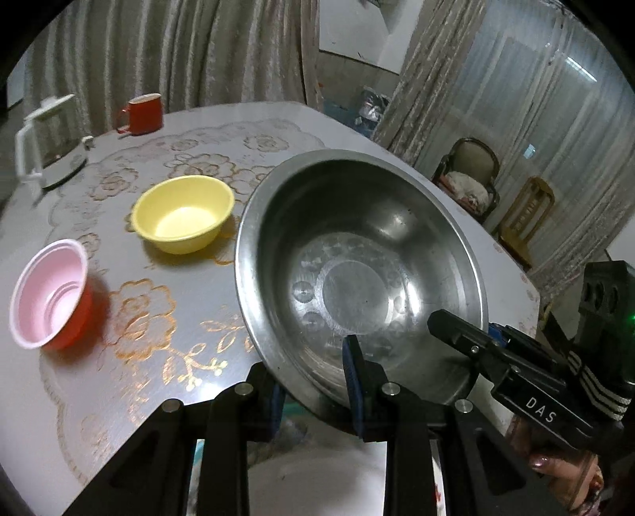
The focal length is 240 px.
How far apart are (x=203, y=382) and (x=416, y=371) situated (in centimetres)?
16.1

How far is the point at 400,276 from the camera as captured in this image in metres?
0.191

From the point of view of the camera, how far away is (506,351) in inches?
4.06

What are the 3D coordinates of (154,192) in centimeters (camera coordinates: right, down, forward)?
(-18.7, -9.8, 22.6)

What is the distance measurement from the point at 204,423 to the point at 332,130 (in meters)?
0.671

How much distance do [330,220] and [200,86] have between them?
179.5 cm

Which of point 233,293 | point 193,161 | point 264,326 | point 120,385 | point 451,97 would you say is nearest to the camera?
point 264,326

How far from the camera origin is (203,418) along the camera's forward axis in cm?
6.4

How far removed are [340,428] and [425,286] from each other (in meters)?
0.136

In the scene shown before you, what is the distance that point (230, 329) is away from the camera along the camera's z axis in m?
0.202

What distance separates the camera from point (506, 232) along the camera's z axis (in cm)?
155.9

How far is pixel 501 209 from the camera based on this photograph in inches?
65.38

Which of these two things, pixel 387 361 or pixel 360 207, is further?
pixel 360 207

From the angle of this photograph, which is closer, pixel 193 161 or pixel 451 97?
pixel 193 161

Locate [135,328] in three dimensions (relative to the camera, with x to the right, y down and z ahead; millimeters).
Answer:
(-163, 46, 174)

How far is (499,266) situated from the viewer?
388 mm

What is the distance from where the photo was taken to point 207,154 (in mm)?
364

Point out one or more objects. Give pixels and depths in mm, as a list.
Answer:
- table (119,357): 154 mm
